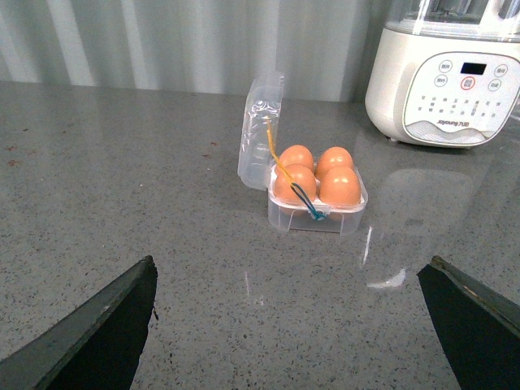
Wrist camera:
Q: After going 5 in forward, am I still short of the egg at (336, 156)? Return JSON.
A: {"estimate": true}
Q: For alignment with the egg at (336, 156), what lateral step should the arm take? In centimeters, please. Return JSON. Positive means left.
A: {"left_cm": -7.4}
